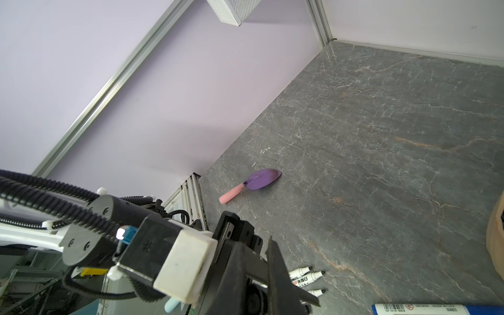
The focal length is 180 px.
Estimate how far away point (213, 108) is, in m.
0.628
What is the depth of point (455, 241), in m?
0.252
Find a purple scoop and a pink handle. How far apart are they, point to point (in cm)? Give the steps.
Purple scoop: at (264, 176), depth ≈ 49.4 cm
Pink handle: at (230, 195), depth ≈ 53.3 cm
Gap across the image ≈ 11.8 cm
Depth gap = 53.3 − 49.4 = 3.9 cm
Straight-line distance = √(gap across the image² + depth gap²) = √(11.8² + 3.9²) = 12.4 cm
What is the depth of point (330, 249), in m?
0.336
